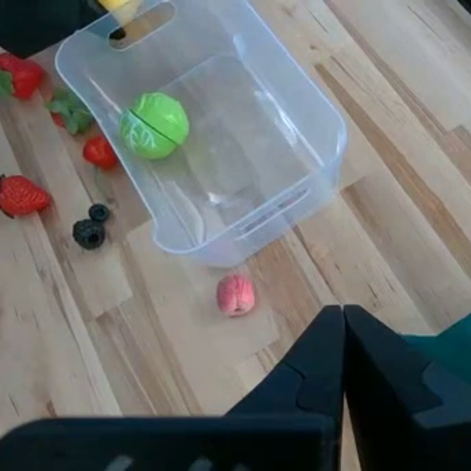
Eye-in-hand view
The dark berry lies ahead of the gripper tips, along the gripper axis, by 24.6 cm.
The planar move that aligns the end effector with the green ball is 12.8 cm to the left and 2.5 cm up.
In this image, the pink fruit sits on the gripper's left.
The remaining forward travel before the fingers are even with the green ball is 27.3 cm.
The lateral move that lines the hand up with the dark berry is 18.1 cm to the left.
